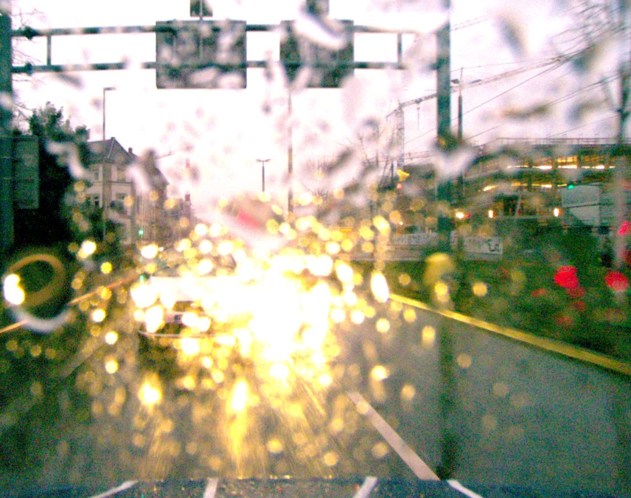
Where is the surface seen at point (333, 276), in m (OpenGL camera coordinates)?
(0.52, -1.04, -18.44)

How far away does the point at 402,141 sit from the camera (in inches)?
691

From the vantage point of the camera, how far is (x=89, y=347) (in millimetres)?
6978

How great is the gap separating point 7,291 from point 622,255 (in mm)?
11210

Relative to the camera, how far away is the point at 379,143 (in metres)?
17.6

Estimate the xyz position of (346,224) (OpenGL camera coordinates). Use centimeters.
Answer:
(302, 274, -5460)

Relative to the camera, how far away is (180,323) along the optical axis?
6.14 metres

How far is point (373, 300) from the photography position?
41.5 ft

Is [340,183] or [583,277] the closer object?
[583,277]

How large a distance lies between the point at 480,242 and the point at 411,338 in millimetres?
59725

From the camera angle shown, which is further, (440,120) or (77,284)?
(77,284)

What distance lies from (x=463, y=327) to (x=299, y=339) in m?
2.95

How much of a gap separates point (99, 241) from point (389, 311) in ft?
57.8

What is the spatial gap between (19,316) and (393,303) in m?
8.82

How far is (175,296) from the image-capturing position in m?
6.43

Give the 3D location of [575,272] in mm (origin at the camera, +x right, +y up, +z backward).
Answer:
(10354, -953, -22120)

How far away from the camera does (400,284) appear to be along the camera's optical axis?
16216 millimetres

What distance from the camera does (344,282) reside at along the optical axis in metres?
16.4

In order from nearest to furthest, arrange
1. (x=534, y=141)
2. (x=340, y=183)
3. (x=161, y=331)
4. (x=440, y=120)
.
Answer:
(x=161, y=331)
(x=440, y=120)
(x=340, y=183)
(x=534, y=141)

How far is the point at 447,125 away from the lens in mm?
12459

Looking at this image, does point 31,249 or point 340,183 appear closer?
point 31,249

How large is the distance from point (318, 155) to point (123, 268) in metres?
12.8

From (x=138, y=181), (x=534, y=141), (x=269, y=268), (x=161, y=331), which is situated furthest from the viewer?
(x=534, y=141)
